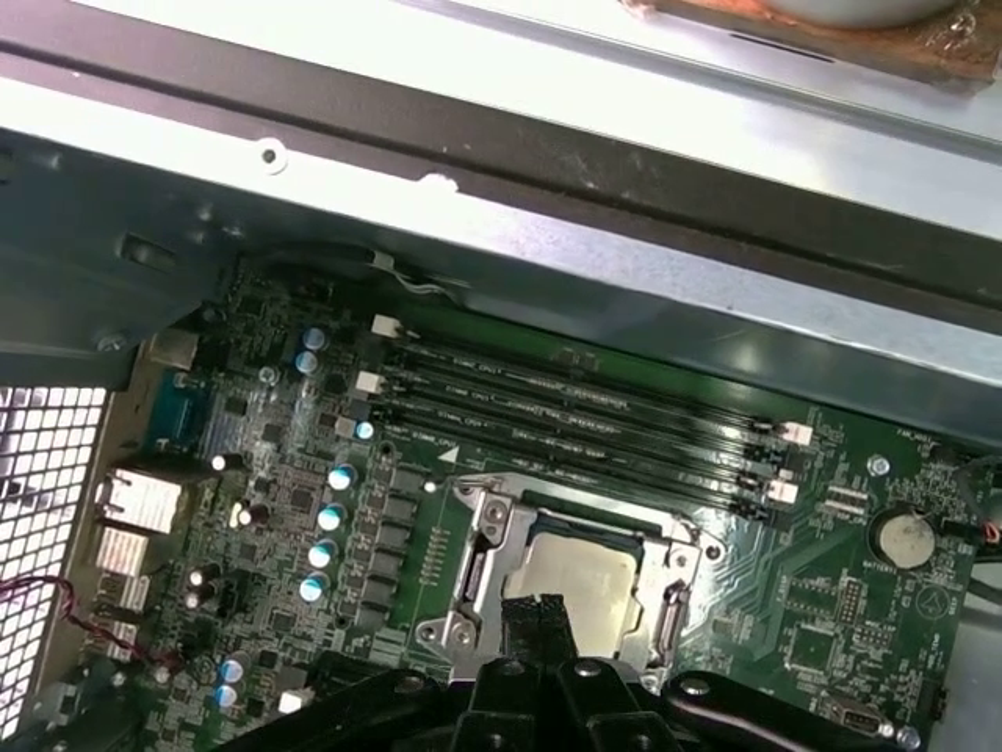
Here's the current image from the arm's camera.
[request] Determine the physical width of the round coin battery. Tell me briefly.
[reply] It's about 23 millimetres across.
